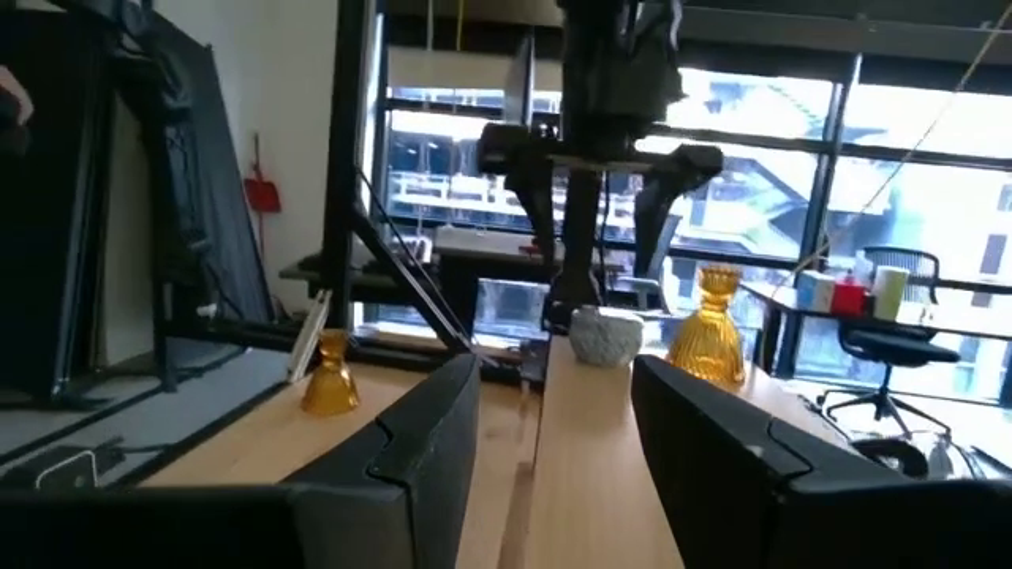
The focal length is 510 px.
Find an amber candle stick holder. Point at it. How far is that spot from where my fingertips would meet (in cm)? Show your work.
Where the fingertips would meet: at (566, 373), depth ~ 10.9 cm
Amber candle stick holder: at (328, 400), depth ~ 61.4 cm
Forward = object depth - fingertip depth = 61.4 - 10.9 = 50.5 cm
Right of the fingertips ~ -23.7 cm
Down from the fingertips ~ 11.9 cm
Total distance = sqrt(forward**2 + right**2 + down**2) = sqrt(50.5**2 + (-23.7)**2 + 11.9**2) = 57.0 cm
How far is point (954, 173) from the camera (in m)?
3.346
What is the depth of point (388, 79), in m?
3.673
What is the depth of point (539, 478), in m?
0.249
